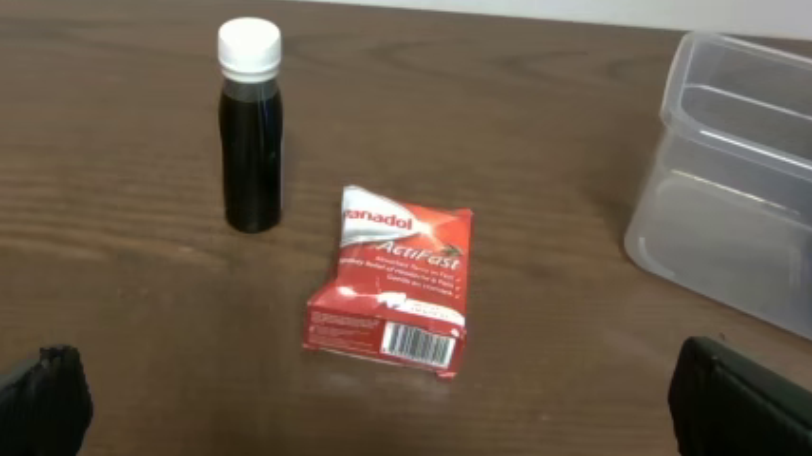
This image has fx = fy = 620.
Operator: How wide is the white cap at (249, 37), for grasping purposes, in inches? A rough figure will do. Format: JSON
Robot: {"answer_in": 1}
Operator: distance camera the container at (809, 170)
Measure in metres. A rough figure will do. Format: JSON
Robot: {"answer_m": 0.27}
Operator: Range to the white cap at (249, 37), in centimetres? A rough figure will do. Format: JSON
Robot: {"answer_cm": 29}
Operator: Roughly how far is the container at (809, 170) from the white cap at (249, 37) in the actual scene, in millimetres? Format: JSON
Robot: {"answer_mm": 260}
